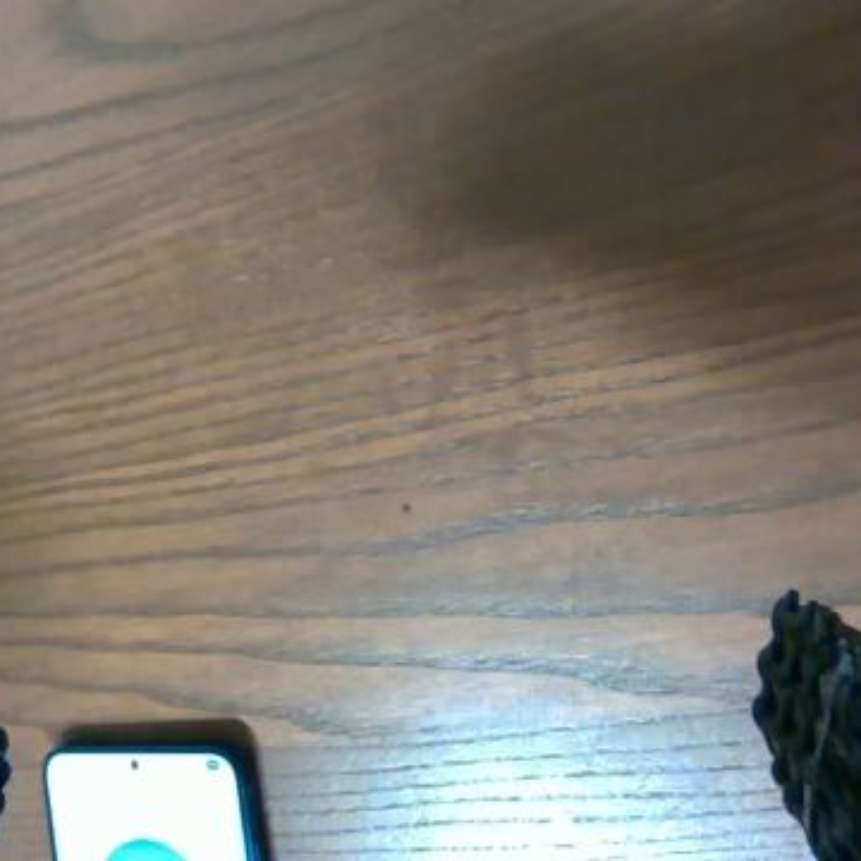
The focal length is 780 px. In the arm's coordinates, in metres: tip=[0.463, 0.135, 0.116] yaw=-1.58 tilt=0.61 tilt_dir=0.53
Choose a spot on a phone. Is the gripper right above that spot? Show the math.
Phone: at (149, 802)
Where the gripper would land: (509, 593)
Gap right in the image ≈ -0.111 m
Gap up in the image ≈ -0.070 m
Image right, in the arm's axes = (cos(yaw), sin(yaw)) = (cos(-1.58), sin(-1.58)) = (-0.009, -1.000)
Image up, in the arm's axes = (-sin(yaw), cos(yaw)) = (1.000, -0.009)
Move = gap right × image right + gap up × image up = -0.111 × (-0.009, -1.000) + (-0.070) × (1.000, -0.009) = (-0.069, 0.112) m
Target = tip + move = (0.463, 0.135) + (-0.069, 0.112) = (0.394, 0.247) m
Distance to move = √((-0.069)² + 0.112²) = 0.132 m
Lined up (within 0.02 m)? 0.132 ≥ 0.02, so no
